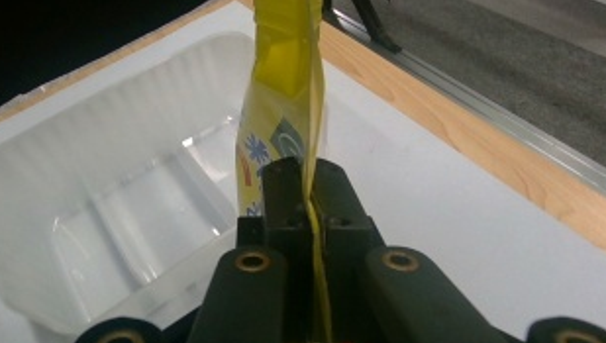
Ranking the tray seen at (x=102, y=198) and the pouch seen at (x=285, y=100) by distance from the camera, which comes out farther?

the tray

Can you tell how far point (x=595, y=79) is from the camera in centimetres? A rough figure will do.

roughly 134 cm

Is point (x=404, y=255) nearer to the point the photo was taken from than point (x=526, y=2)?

yep

